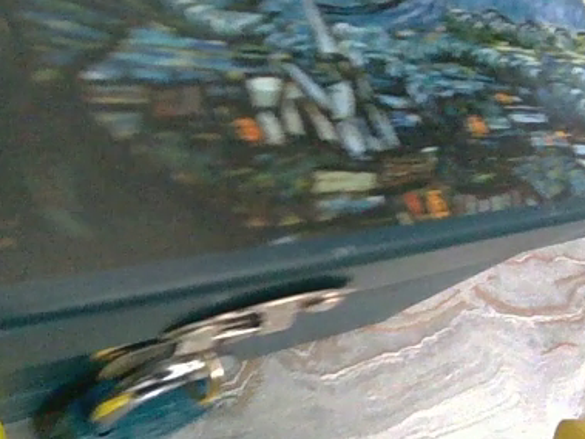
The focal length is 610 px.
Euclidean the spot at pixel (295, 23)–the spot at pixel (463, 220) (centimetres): 3.1
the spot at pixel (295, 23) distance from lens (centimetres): 7.2
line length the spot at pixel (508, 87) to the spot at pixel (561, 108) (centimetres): 1.1
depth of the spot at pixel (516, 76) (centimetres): 9.2
